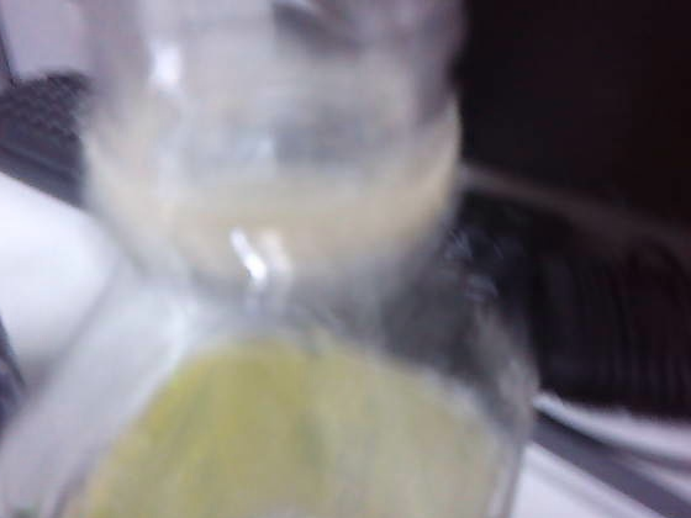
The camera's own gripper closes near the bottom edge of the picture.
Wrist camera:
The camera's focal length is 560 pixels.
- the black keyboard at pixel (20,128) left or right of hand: Left.
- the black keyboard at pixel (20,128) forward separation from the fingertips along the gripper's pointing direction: 33.8 cm.
